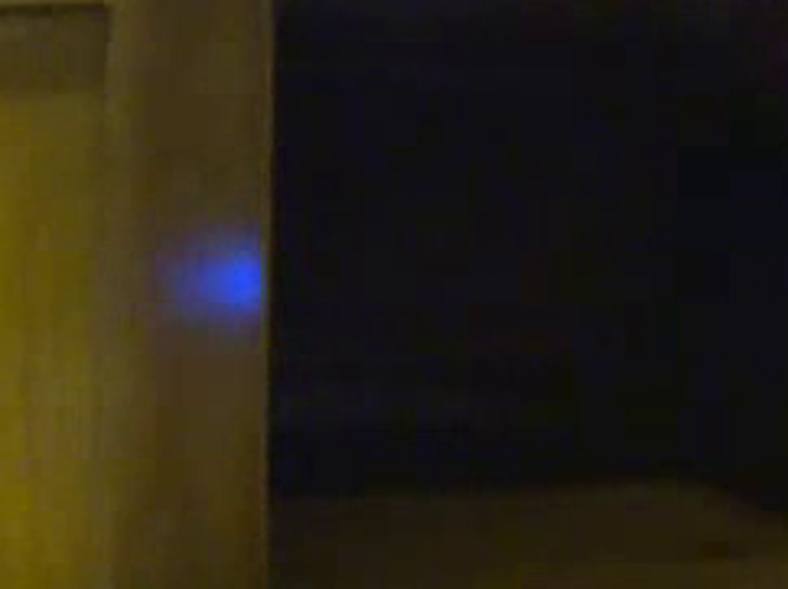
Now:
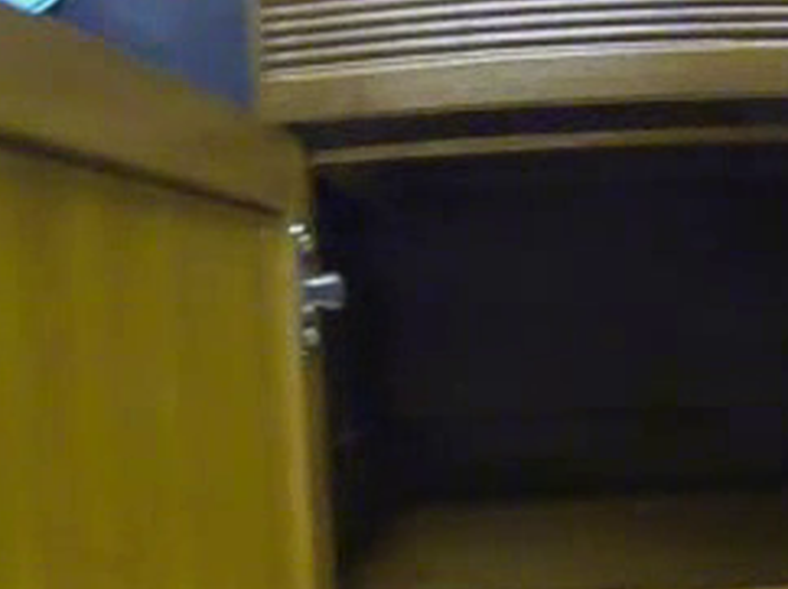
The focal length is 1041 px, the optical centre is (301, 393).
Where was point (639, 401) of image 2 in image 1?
hidden
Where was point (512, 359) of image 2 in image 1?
out of view
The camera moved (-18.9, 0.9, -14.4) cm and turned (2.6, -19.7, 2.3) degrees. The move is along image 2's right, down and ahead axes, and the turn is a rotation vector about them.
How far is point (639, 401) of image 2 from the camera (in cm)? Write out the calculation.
Same point in image 1: hidden, so can't triangulate
Depth by eye ≈ 67.7 cm
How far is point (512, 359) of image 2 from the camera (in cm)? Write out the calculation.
Same point in image 1: out of view, so can't triangulate
Depth by eye ≈ 69.0 cm
